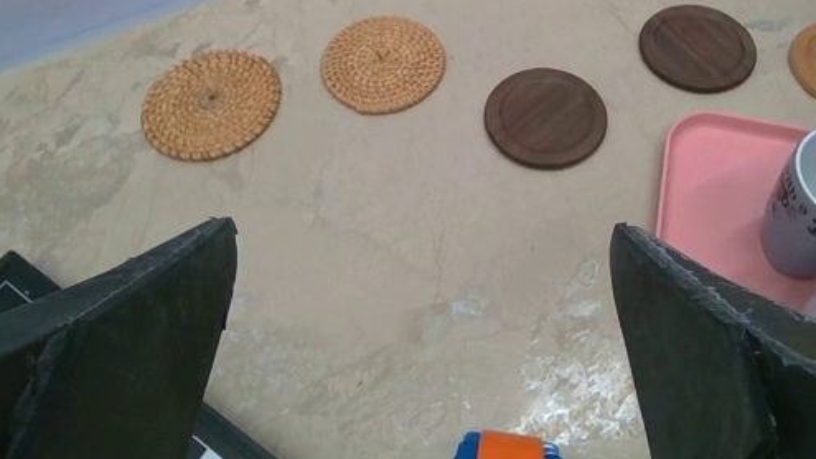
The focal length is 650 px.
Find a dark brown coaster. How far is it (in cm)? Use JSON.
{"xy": [543, 116], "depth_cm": 47.5}
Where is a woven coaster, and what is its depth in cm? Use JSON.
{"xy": [218, 99], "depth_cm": 49.9}
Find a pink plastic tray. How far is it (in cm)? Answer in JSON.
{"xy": [722, 160], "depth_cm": 45.2}
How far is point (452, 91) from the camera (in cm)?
49.9
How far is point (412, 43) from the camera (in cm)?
52.3
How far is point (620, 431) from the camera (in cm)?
35.5
